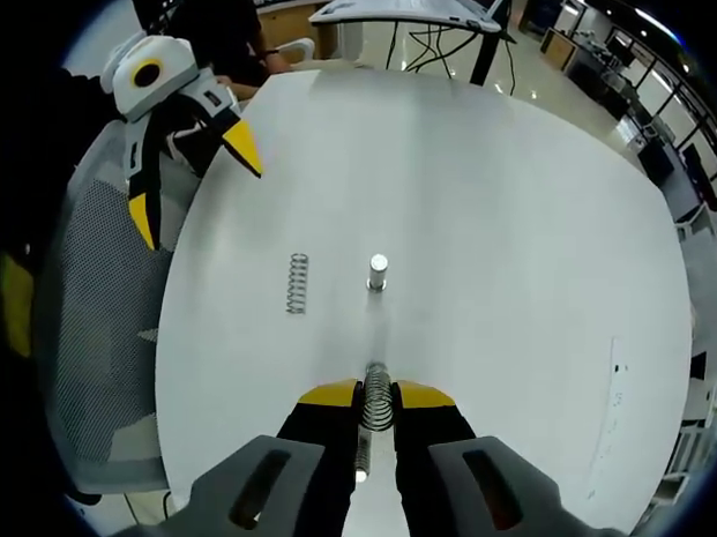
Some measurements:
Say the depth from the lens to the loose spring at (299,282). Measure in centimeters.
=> The depth is 22 centimeters.
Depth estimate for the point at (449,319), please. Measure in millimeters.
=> Depth: 203 millimeters.
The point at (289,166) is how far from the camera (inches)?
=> That's 10 inches.
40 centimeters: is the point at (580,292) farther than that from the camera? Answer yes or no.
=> No.
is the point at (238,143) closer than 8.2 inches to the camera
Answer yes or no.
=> Yes.
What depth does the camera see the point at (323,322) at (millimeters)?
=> 207 millimeters from the camera.
